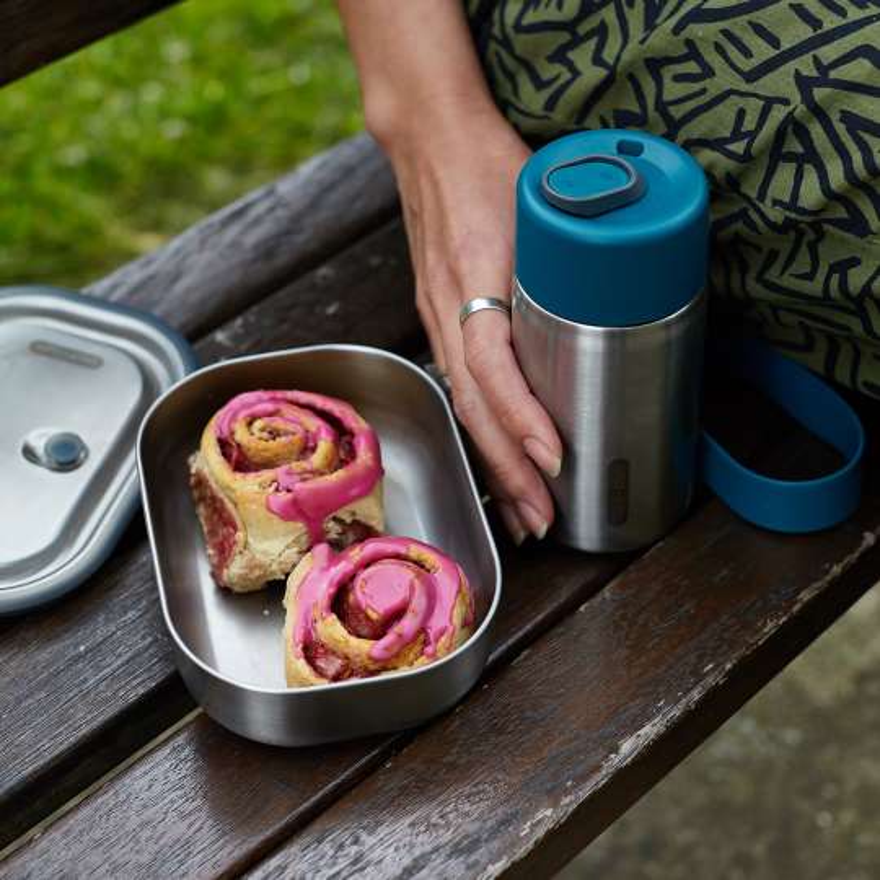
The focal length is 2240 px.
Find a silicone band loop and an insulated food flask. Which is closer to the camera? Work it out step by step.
Silicone band loop: at (815, 419), depth ≈ 96.6 cm
Insulated food flask: at (616, 328), depth ≈ 84.0 cm
Comparison: 84.0 < 96.6
Answer: insulated food flask
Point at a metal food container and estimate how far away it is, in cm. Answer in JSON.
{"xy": [255, 620], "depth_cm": 89.7}
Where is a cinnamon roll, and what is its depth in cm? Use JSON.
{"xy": [282, 483], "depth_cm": 88.6}
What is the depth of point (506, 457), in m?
0.909
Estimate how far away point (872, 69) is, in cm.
85.1
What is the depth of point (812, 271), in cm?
89.1
